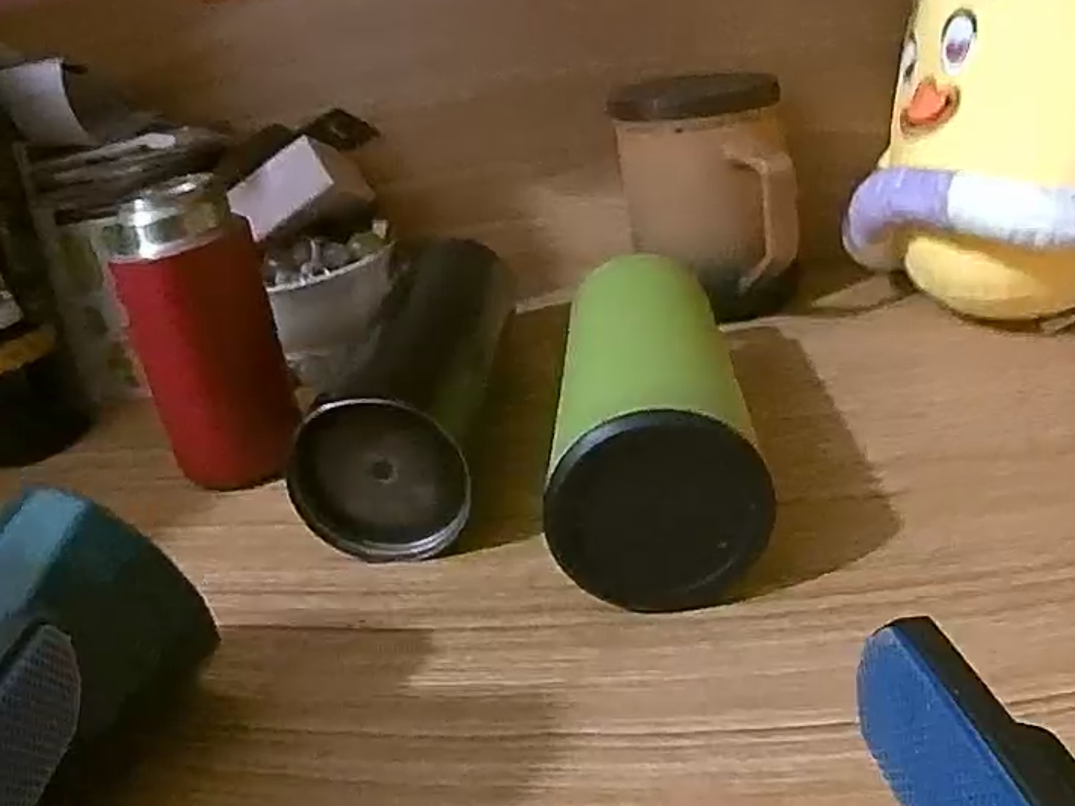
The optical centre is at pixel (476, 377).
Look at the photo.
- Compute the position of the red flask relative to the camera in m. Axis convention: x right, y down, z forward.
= (-0.111, -0.042, 0.356)
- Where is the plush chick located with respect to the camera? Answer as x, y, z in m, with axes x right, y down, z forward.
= (0.240, -0.123, 0.327)
